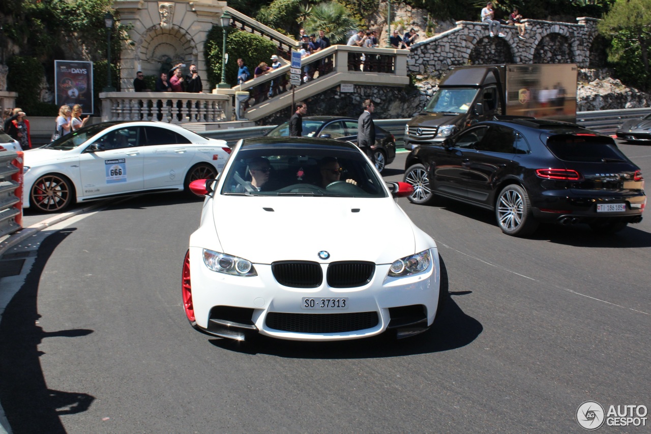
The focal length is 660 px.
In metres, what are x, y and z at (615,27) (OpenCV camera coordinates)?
(15.73, -10.30, 36.09)

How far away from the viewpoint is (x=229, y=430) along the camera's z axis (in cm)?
376

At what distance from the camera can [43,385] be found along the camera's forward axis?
14.1 ft

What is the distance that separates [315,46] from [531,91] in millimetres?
10995

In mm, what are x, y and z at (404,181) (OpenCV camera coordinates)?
(1546, -696, 12992)

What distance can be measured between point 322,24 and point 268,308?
2963cm

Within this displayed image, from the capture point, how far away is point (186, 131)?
13.0 meters

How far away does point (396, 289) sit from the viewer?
4.81m

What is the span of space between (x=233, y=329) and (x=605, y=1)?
40.1 metres

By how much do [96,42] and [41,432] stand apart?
24.9 m

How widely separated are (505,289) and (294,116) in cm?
961

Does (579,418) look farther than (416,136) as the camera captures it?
No

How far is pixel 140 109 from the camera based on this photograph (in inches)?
909

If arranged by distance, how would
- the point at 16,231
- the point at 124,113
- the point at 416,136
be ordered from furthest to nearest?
the point at 124,113 > the point at 416,136 > the point at 16,231

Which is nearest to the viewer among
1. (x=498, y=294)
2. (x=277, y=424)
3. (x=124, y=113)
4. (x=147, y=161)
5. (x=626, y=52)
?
(x=277, y=424)

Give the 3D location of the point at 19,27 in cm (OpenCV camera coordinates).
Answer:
(-1093, -678, 2375)

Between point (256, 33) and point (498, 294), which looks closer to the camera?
point (498, 294)

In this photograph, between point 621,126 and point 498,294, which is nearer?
point 498,294

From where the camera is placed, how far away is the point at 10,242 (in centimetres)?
858

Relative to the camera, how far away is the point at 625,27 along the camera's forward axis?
1400 inches

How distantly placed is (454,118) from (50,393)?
16126mm

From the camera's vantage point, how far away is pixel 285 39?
29922 mm

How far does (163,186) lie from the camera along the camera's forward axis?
40.4 ft
